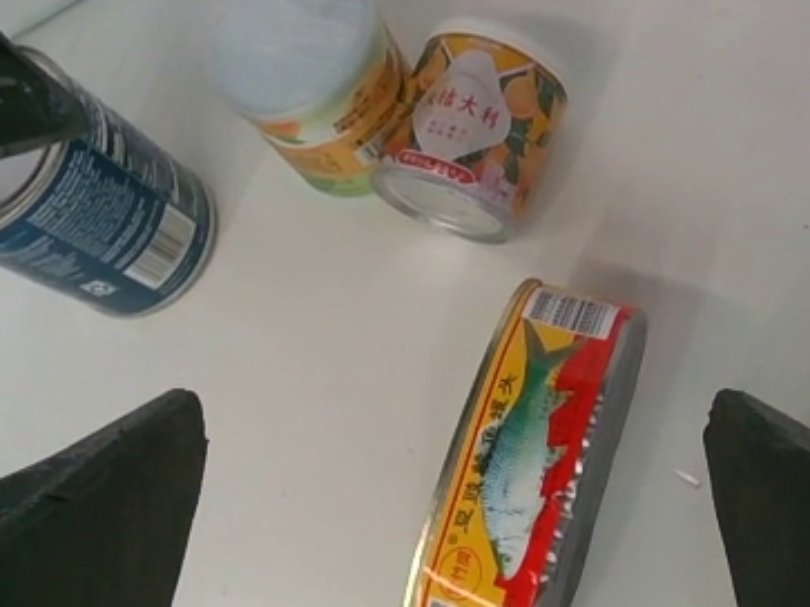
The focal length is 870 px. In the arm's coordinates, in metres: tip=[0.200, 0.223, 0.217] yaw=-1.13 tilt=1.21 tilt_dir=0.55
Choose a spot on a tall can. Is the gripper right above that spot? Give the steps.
Tall can: at (97, 217)
Going straight down, the gripper lands at: (579, 489)
Offset right in the picture: about -0.191 m
Offset up in the picture: about 0.113 m
Picture right, in the arm's axes = (cos(yaw), sin(yaw)) = (cos(-1.13), sin(-1.13)) = (0.427, -0.904)
Picture up, in the arm's axes = (-sin(yaw), cos(yaw)) = (0.904, 0.427)
Move = offset right * picture right + offset up * picture up = -0.191 * (0.427, -0.904) + 0.113 * (0.904, 0.427) = (0.021, 0.221) m
New position = tip + move = (0.200, 0.223) + (0.021, 0.221) = (0.221, 0.444) m
Distance to move = sqrt(0.021^2 + 0.221^2) = 0.222 m
Lined up (within 0.02 m)? 0.222 >= 0.02, so no
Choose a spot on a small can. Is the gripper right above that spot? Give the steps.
Small can: at (498, 559)
Going straight down, the gripper lands at: (579, 489)
Offset right in the picture: about -0.027 m
Offset up in the picture: about -0.022 m
Picture right, in the arm's axes = (cos(yaw), sin(yaw)) = (cos(-1.13), sin(-1.13)) = (0.427, -0.904)
Picture up, in the arm's axes = (-sin(yaw), cos(yaw)) = (0.904, 0.427)
Move = offset right * picture right + offset up * picture up = -0.027 * (0.427, -0.904) + (-0.022) * (0.904, 0.427) = (-0.031, 0.015) m
New position = tip + move = (0.200, 0.223) + (-0.031, 0.015) = (0.169, 0.238) m
Distance to move = sqrt((-0.031)^2 + 0.015^2) = 0.034 m
Lined up (within 0.02 m)? 0.034 >= 0.02, so no
